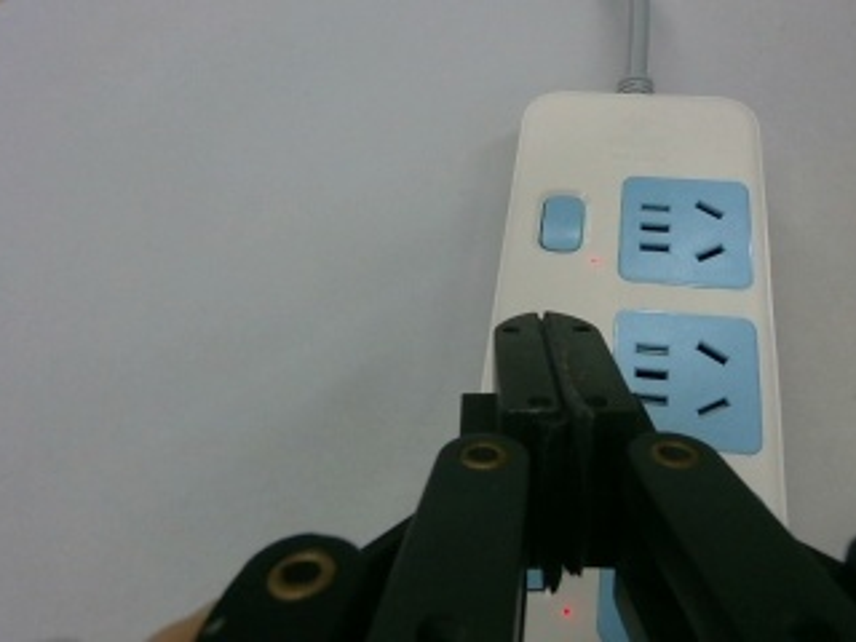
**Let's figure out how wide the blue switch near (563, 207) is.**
About 1.2 cm

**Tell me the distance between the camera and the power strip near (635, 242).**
About 15.5 cm

